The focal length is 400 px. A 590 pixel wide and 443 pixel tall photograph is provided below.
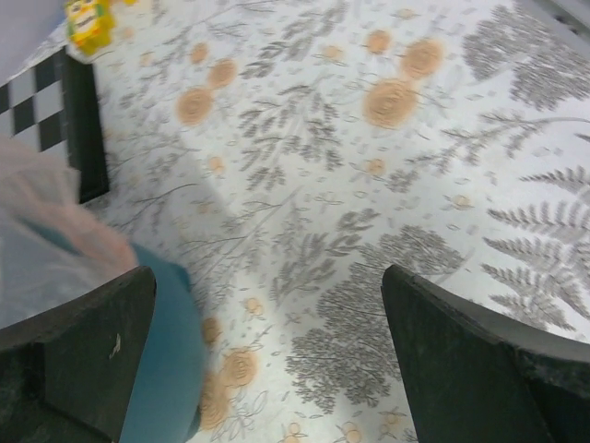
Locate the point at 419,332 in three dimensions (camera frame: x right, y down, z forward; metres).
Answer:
(0.035, 0.032, 0.115)

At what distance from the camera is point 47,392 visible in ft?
0.246

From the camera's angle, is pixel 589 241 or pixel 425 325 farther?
pixel 589 241

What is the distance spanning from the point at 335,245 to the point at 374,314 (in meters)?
0.058

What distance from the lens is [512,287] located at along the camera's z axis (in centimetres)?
26.6

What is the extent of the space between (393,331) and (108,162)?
36.1 centimetres

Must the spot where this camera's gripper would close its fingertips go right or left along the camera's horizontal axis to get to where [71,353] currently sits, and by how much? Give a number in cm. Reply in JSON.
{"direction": "left", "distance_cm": 3.9}

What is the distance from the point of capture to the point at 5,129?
0.410m

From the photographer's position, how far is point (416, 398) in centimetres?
11.9

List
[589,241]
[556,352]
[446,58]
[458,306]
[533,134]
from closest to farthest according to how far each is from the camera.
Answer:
[556,352]
[458,306]
[589,241]
[533,134]
[446,58]

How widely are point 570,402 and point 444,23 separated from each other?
31.8 centimetres

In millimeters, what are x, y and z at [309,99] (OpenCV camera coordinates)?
(12, -103, 339)

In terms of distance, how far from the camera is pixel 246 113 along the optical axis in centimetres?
35.7

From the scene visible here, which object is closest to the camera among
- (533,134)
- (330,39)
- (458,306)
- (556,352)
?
(556,352)

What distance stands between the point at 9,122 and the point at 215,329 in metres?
0.323

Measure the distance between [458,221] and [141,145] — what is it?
0.298m

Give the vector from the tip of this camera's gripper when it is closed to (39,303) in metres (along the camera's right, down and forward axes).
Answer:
(-0.095, 0.014, 0.007)

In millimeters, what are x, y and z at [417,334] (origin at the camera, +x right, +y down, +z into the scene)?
(35, 33, 118)

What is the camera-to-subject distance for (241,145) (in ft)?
1.156

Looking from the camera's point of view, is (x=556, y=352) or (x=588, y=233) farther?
(x=588, y=233)

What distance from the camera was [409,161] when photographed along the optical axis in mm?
302

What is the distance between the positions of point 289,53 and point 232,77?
57mm

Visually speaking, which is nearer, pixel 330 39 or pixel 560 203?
pixel 560 203

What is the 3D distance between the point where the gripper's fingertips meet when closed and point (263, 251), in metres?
0.180

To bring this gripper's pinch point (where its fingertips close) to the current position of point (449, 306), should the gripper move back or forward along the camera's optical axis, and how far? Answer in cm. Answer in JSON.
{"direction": "back", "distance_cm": 4.7}

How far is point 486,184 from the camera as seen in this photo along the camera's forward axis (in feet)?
0.925

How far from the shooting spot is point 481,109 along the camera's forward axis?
29.2cm
